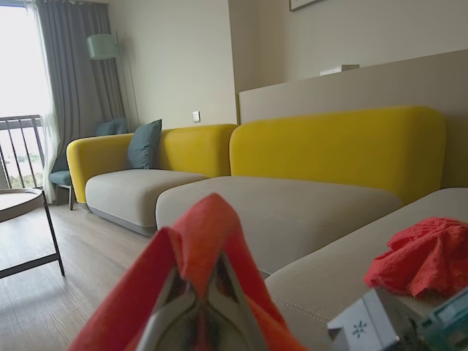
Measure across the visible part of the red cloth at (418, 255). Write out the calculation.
True size: about 11.4 cm
Endpoints: (405, 228), (437, 294)
Size in the image = sqrt((437 - 405)^2 + (294 - 228)^2) = 73 px
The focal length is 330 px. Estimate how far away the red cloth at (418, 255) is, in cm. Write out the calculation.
Distance from the camera = focal length * true size / size in the image = 330 * 11.4 / 73 = 51.5 cm
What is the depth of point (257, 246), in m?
1.233
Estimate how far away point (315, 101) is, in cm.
182.1
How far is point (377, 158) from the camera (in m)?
1.330
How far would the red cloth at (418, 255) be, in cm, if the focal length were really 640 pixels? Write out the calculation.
Distance from the camera = focal length * true size / size in the image = 640 * 11.4 / 73 = 99.9 cm
